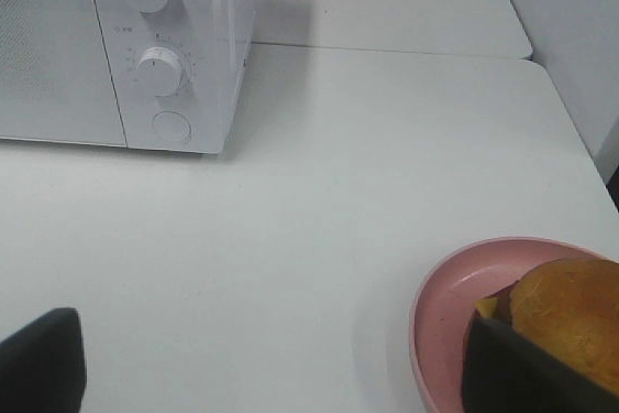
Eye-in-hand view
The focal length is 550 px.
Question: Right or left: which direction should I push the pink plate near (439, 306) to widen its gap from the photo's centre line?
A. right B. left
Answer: A

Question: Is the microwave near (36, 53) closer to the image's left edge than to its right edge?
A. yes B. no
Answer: A

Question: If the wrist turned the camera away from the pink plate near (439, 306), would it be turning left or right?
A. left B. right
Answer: A

